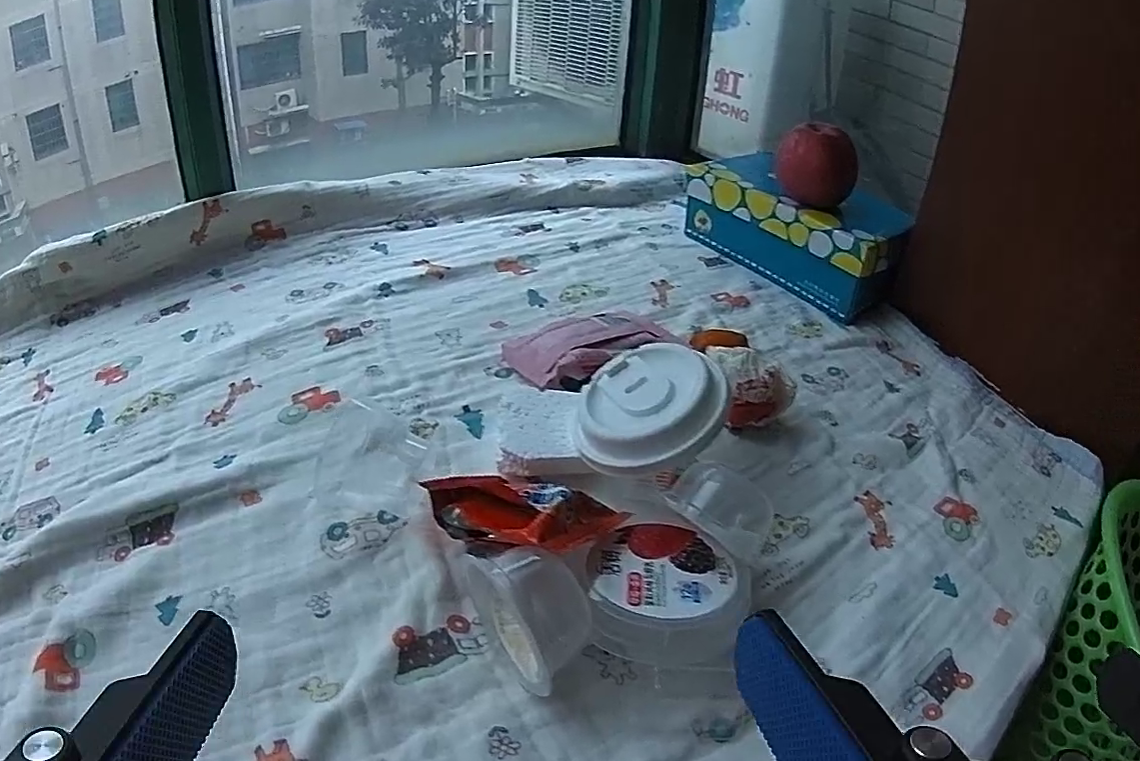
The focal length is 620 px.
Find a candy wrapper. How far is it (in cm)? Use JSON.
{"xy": [494, 514], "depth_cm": 28.3}
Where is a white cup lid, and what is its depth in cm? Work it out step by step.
Position in the image: (649, 410)
Opposite edges: (577, 409), (725, 409)
Span in the image = 725 - 577 = 148 px
Actual span ≈ 8.1 cm
Depth = focal length · actual span / span in the image = 620 · 8.1 / 148 = 33.9 cm
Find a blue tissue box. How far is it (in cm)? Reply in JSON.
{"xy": [827, 257], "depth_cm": 47.4}
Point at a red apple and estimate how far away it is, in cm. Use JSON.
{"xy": [816, 157], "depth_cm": 46.0}
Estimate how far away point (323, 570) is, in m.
0.314
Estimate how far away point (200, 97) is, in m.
0.489
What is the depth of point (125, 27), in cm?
42.6
